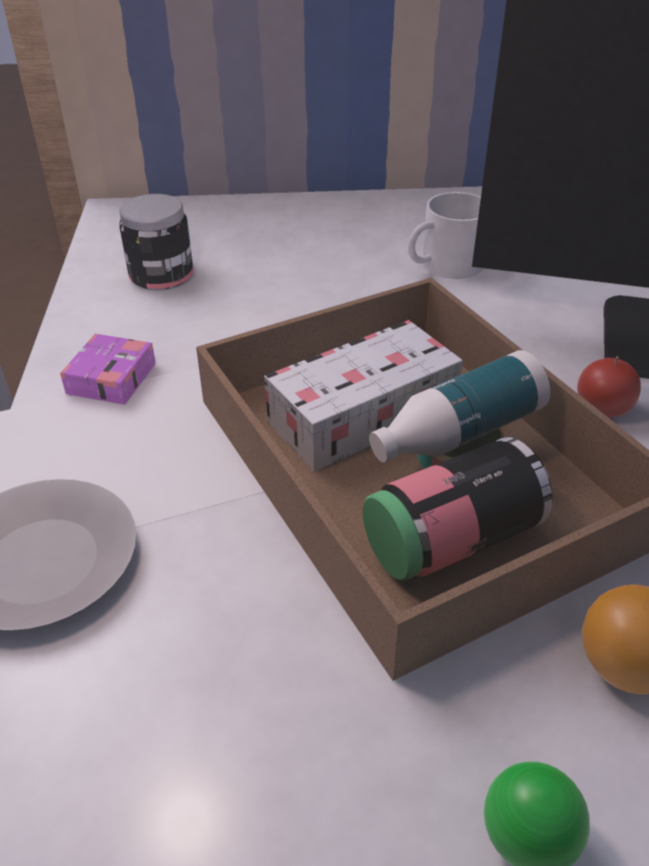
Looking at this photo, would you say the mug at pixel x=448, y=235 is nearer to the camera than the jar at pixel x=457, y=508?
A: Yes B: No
B

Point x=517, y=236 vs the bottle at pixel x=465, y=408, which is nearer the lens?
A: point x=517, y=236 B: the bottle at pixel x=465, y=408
B

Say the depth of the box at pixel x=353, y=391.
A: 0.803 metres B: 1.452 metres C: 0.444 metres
A

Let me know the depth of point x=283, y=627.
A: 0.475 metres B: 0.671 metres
B

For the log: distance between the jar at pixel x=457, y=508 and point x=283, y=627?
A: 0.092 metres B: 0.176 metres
B

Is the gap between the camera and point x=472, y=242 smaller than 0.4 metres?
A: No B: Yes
A

